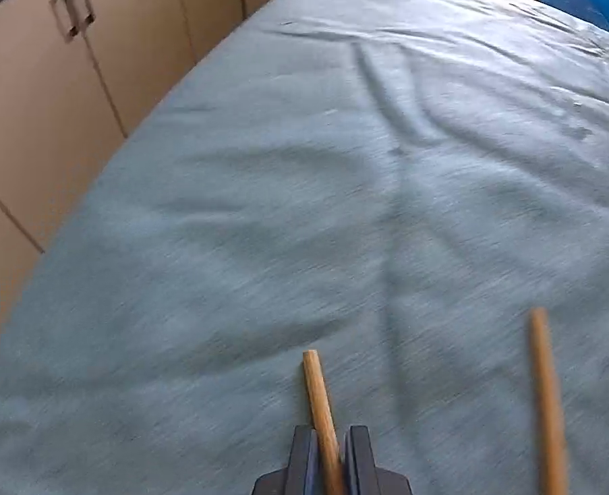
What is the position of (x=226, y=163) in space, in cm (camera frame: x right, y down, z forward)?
(-3.6, -4.0, 18.8)

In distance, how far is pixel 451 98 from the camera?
8.58 inches

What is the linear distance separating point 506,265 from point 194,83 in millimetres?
196

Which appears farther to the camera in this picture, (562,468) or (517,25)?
(517,25)

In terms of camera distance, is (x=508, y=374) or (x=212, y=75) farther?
(x=212, y=75)

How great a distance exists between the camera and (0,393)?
4.99 inches

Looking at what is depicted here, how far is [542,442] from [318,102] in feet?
0.62

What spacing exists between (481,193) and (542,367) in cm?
8.3

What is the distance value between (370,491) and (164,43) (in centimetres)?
126.4

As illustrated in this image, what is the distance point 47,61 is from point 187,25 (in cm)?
55.7

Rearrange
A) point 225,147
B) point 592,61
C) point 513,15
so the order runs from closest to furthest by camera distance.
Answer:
point 225,147 < point 592,61 < point 513,15

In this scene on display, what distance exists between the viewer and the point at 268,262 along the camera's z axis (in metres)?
0.16

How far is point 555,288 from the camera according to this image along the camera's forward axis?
0.483 feet

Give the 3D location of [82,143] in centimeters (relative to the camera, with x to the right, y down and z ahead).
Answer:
(-53.3, -27.4, 88.7)

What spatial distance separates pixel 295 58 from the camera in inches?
9.55

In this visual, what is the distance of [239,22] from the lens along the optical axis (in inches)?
56.21

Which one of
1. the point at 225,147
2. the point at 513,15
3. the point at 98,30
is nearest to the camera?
the point at 225,147

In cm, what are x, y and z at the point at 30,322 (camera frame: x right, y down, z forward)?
(-11.5, 2.5, 14.5)

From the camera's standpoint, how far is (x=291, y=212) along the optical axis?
16.9 centimetres

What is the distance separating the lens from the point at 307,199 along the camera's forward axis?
173mm

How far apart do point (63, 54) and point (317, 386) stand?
93.9 centimetres

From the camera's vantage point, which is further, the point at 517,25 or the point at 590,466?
the point at 517,25

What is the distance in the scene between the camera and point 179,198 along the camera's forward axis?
0.579 ft
